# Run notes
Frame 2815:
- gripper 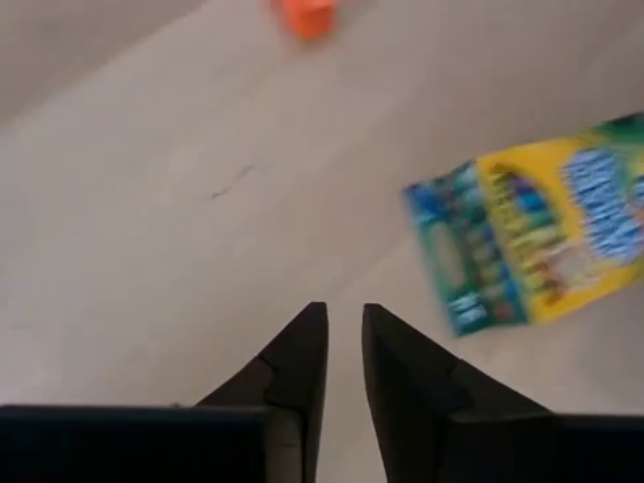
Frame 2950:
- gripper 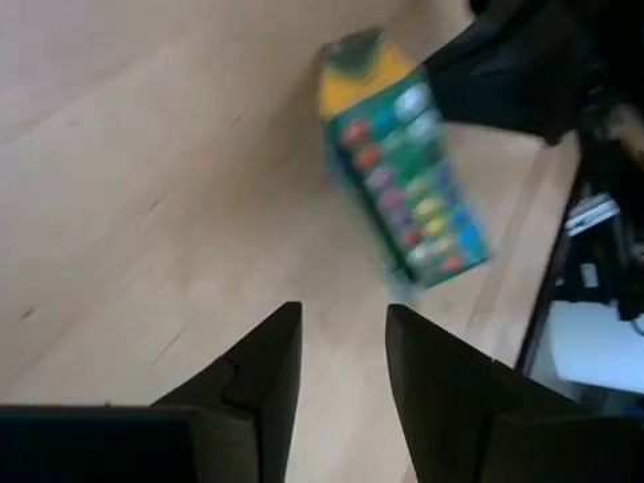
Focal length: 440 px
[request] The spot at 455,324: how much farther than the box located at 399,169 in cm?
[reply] 16.4
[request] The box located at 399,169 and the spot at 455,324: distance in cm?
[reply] 19.2
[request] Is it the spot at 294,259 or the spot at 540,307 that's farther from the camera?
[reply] spot at 540,307
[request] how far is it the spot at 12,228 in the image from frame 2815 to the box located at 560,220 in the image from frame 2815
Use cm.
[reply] 21.9
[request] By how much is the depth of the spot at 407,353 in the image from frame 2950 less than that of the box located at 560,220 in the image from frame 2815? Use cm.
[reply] 9.4
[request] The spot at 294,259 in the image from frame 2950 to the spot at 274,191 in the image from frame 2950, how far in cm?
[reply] 3.0
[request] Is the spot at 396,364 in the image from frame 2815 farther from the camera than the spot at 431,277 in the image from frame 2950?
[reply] No.
